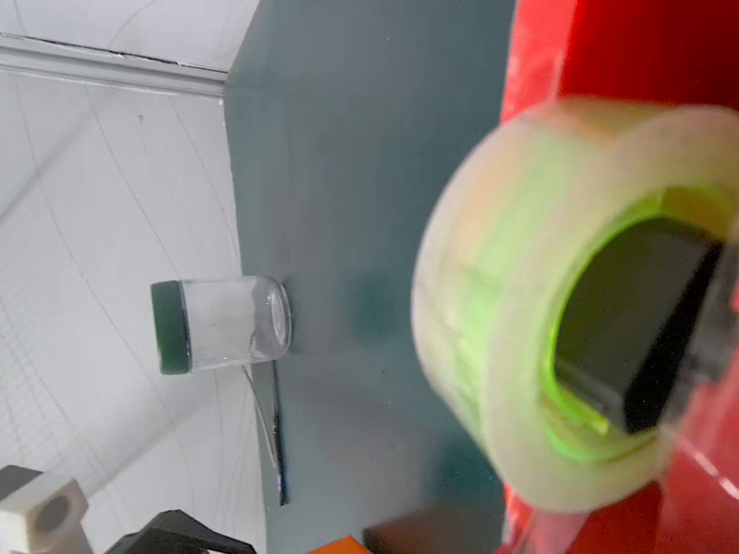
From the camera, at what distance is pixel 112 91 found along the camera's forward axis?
2.570 ft

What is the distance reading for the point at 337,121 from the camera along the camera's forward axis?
13.90 inches

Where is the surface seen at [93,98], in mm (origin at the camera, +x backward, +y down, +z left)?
(-775, -222, 357)

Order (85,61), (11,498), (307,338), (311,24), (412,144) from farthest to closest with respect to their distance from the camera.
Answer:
1. (85,61)
2. (307,338)
3. (311,24)
4. (11,498)
5. (412,144)

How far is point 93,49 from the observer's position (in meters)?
0.743

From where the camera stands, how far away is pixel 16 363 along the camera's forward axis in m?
0.746

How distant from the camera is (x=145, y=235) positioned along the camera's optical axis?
0.798m

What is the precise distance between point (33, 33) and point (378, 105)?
61.1cm

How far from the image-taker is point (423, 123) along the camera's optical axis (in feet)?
0.787

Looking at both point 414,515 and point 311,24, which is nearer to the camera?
point 414,515

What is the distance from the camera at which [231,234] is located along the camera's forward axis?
83.6 centimetres

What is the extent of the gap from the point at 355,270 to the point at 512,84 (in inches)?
10.58

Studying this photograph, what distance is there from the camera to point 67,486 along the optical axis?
0.328 meters

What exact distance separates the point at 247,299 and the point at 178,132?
405mm

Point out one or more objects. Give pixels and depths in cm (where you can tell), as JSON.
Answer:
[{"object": "roll", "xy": [531, 315]}, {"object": "green lid", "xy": [172, 328], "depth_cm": 48.3}]

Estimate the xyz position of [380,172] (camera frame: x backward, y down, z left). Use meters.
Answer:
(-0.289, -0.057, -0.010)

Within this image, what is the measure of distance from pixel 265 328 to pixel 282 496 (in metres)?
0.235
